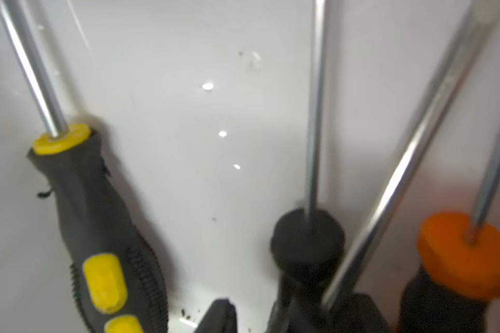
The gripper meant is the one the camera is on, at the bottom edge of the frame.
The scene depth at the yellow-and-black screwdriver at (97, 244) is 10.4 cm.
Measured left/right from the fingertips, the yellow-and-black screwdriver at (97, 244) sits 5.7 cm left.
